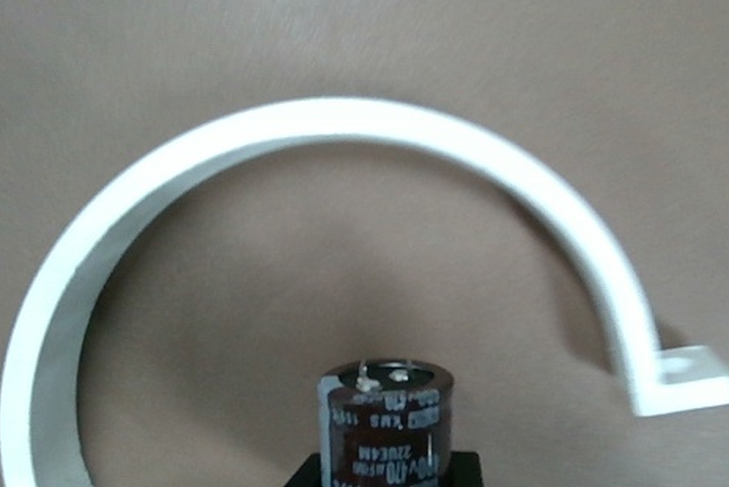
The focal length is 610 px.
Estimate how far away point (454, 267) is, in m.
0.167
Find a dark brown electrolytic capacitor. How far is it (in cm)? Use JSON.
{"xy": [388, 467], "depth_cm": 12.6}
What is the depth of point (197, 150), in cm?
13.6
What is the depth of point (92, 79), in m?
0.153
